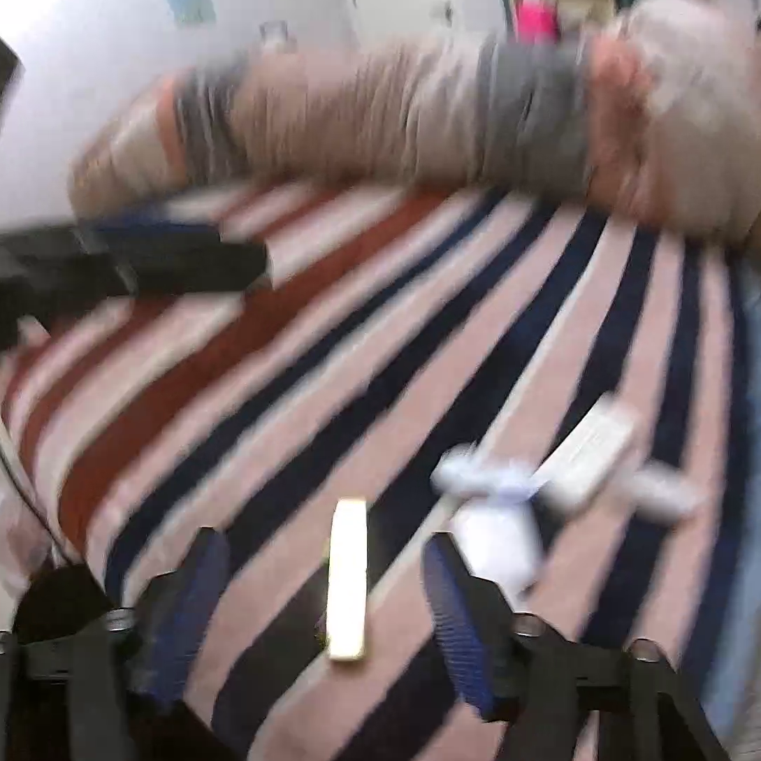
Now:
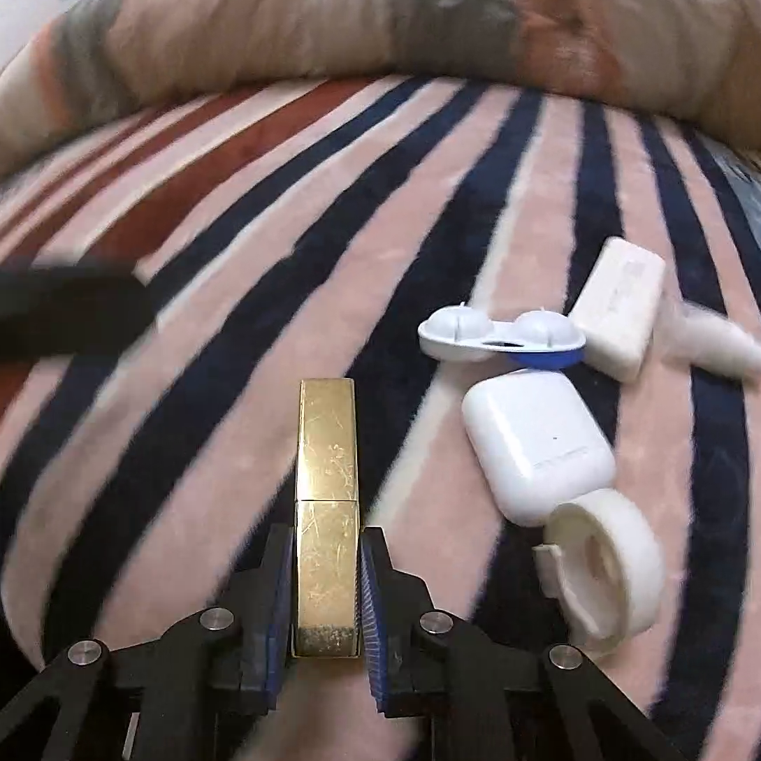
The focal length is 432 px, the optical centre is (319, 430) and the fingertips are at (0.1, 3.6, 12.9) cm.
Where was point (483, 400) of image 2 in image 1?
[461, 523]
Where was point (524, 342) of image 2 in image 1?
[498, 488]
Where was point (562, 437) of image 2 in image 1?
[507, 551]
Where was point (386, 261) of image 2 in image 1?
[431, 403]
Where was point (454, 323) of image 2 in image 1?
[457, 469]
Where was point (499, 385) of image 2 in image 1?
[477, 511]
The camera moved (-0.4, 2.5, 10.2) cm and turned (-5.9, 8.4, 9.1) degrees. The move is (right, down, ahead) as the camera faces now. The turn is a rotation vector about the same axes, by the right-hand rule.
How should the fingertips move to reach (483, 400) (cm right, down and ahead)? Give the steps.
In image 1: (461, 523)
Lens distortion: small
Corrected for the turn = (461, 523) rotated by (5.9, -8.4, -9.1) degrees = (401, 457)
Parallax in x = 401 - 483 = -82 px
Pixels from centre = 401 - 319 = 82 px
Depth = (focal length * move right - pixels from centre * move ahead) / parallax = (432 * (-0.4) - 82 * 10.2) / (-82) = (-172.8 - 836.4) / (-82) = -1009.2 / (-82) = 12.3 cm
Right of the camera: about 4.9 cm
Down from the camera: about -0.9 cm
From the fingertips = (right, down, depth) - fingertips = (4.9, -0.9, 12.3) - (0.1, 3.6, 12.9) = (4.8, -4.5, -0.6) cm
Between the fingers? no
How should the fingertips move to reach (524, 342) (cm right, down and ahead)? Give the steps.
In image 1: (498, 488)
Lens distortion: noticeable, but triangulation still works here
Corrected for the turn = (498, 488) rotated by (5.9, -8.4, -9.1) degrees = (430, 419)
Parallax in x = 430 - 524 = -94 px
Pixels from centre = 430 - 319 = 111 px
Depth = (focal length * move right - pixels from centre * move ahead) / parallax = (432 * (-0.4) - 111 * 10.2) / (-94) = (-172.8 - 1132.2) / (-94) = -1305 / (-94) = 13.9 cm
Right of the camera: about 7.3 cm
Down from the camera: about -3.1 cm
From the fingertips = (right, down, depth) - fingertips = (7.3, -3.1, 13.9) - (0.1, 3.6, 12.9) = (7.2, -6.7, 1.0) cm
Between the fingers? no
